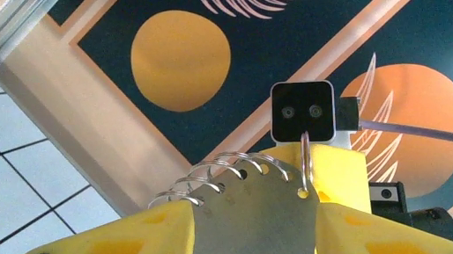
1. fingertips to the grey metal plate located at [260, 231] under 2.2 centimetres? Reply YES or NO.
NO
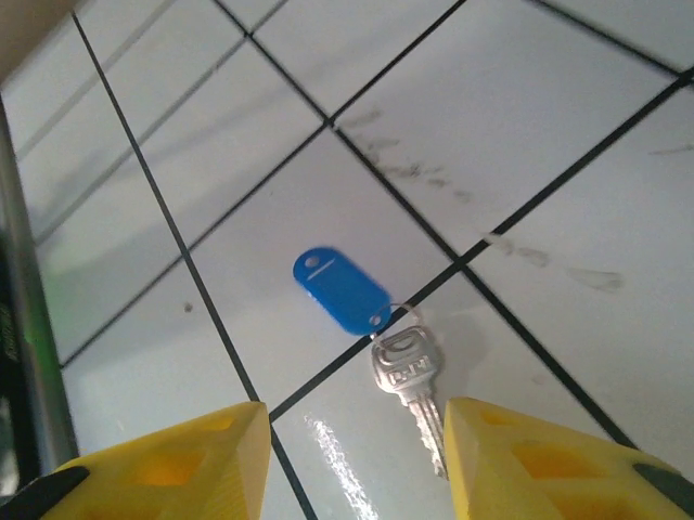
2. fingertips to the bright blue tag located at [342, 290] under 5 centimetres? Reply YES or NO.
NO
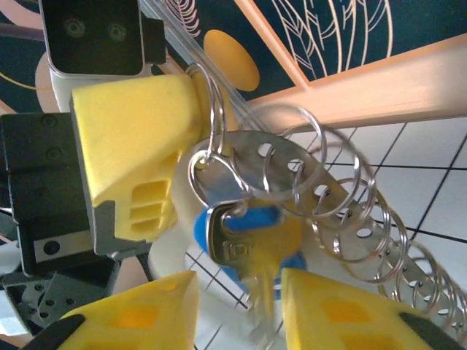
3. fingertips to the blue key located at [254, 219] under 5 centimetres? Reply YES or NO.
YES
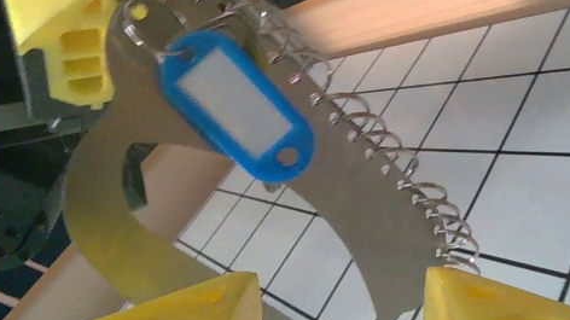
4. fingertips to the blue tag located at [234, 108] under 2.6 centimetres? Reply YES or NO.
NO
